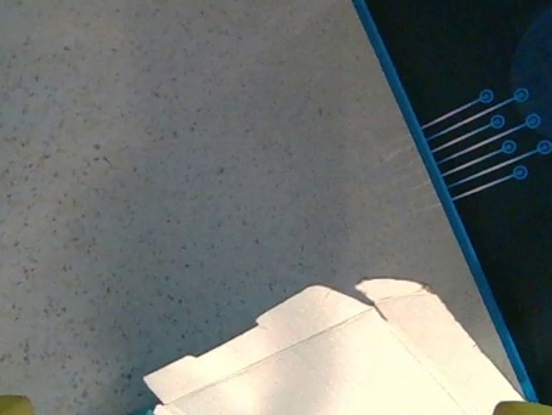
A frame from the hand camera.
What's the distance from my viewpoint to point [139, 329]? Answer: 0.322 m
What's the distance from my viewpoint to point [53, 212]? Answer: 0.308 m
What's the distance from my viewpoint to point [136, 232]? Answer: 0.347 m
